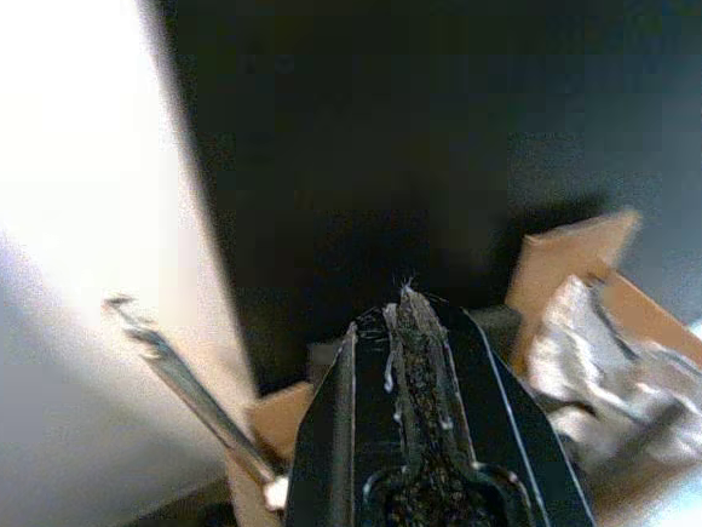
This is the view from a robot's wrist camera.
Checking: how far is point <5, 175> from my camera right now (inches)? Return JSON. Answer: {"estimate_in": 14.1}
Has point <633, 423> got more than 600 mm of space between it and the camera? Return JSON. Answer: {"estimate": false}
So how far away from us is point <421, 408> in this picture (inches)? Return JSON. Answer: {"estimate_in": 2.7}
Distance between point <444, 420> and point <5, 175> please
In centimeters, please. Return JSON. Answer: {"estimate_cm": 39.9}
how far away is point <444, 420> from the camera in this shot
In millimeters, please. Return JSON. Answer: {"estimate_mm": 67}
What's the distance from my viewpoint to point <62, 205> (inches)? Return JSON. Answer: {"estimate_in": 15.3}
